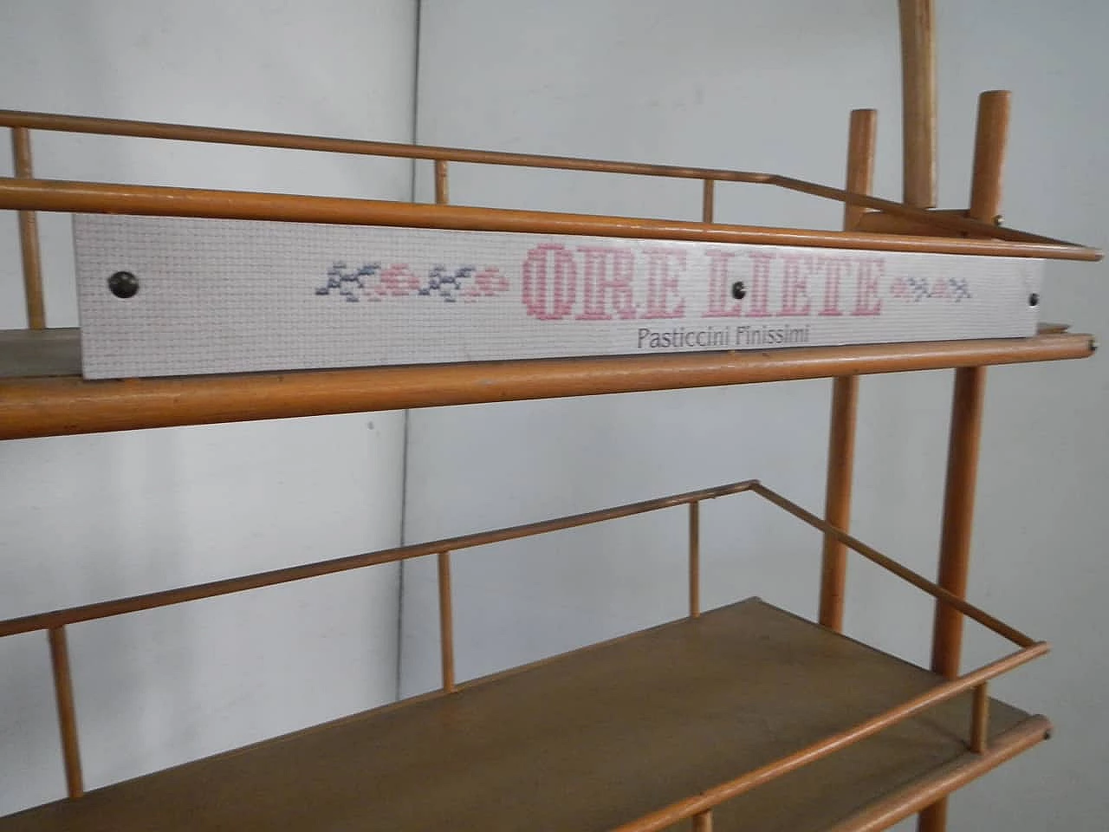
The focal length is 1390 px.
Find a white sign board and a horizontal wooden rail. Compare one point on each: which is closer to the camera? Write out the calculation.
White sign board: at (500, 295), depth ≈ 77.5 cm
Horizontal wooden rail: at (895, 567), depth ≈ 123.2 cm
Comparison: 77.5 < 123.2
Closer: white sign board
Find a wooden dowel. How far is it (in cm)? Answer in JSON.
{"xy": [846, 399], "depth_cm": 131.9}
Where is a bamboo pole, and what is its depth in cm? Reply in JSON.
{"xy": [29, 234], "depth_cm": 99.9}
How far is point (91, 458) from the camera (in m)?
1.46
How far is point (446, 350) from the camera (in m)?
0.76
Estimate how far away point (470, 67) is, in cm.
180.4
